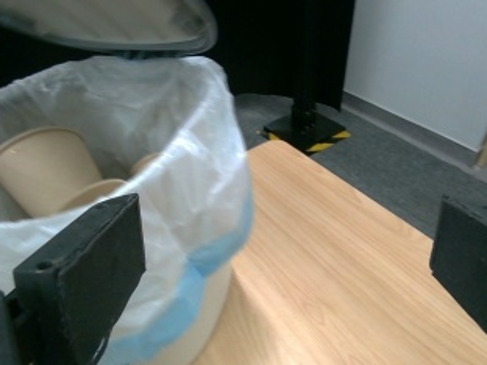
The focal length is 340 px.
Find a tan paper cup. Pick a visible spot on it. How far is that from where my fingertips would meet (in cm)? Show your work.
Where the fingertips would meet: pixel (284, 206), depth ≈ 11.2 cm
Tan paper cup: pixel (41, 166), depth ≈ 25.8 cm
Forward = object depth − fingertip depth = 25.8 − 11.2 = 14.6 cm
Right of the fingertips ≈ -17.4 cm
Down from the fingertips ≈ -2.3 cm
Distance = √(forward² + right² + down²) = √(14.6² + (-17.4)² + (-2.3)²) = 22.8 cm
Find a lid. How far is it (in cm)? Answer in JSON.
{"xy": [97, 25], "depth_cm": 28.3}
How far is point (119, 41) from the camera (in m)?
0.295
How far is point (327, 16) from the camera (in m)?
1.372
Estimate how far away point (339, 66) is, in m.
1.465
